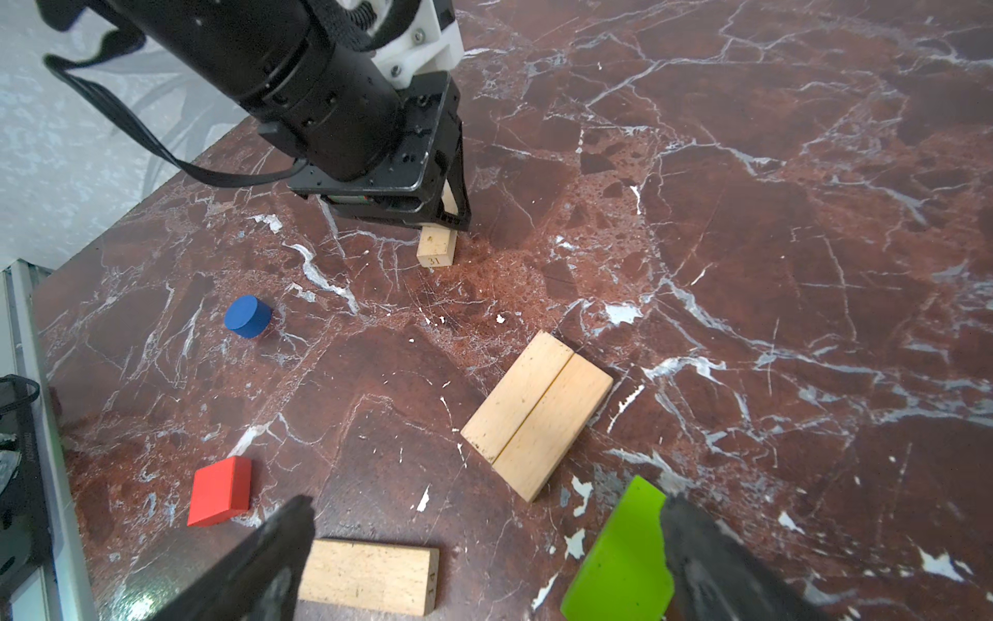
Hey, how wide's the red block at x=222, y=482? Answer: 0.035 m.
